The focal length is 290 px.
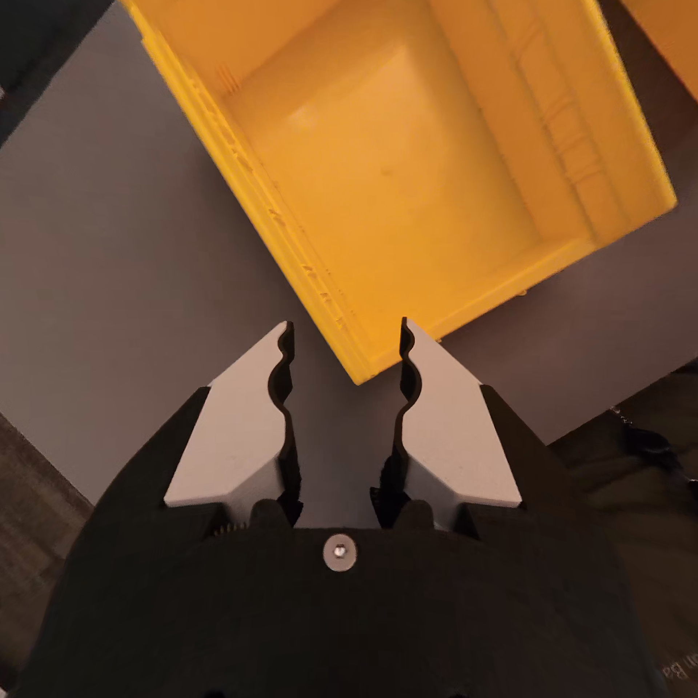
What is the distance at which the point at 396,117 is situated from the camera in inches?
10.15

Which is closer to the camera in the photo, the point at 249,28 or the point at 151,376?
the point at 249,28

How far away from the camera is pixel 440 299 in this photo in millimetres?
285

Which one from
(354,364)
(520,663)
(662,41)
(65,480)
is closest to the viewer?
(520,663)

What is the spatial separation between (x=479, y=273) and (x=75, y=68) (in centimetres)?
41.8

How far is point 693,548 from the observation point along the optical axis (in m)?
0.23

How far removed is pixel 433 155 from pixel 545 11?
0.335ft

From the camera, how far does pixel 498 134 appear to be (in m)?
0.25

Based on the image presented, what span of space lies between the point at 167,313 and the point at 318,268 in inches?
6.87

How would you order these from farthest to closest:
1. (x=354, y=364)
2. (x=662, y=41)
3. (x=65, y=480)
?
(x=65, y=480) > (x=662, y=41) > (x=354, y=364)

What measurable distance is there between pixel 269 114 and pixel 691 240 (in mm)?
392

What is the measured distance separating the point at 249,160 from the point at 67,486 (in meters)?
1.73

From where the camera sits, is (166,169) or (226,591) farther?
(166,169)

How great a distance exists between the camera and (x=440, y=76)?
24.9cm

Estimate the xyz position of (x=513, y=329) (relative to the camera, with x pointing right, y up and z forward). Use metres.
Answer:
(0.160, 0.019, 0.286)

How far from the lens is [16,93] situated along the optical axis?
0.906 feet

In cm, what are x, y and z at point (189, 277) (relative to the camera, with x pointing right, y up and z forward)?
(-16.3, 7.3, 29.9)

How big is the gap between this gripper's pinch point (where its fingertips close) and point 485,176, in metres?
0.22

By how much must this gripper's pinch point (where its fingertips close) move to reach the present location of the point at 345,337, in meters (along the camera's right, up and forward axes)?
(-0.002, -0.006, 0.060)

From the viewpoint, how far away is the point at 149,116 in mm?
272

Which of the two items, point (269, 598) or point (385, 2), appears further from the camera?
point (385, 2)

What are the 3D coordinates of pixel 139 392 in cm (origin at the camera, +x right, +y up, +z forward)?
(-23.5, -4.9, 32.8)

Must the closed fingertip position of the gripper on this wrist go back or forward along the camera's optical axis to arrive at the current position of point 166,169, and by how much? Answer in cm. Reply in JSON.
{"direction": "forward", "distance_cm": 12.7}

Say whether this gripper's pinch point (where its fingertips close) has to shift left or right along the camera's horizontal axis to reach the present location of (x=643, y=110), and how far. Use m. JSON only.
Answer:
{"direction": "right", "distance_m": 0.245}

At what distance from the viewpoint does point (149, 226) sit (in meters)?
0.29

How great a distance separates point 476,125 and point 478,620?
1.077 feet

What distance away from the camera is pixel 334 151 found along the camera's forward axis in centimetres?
26.6
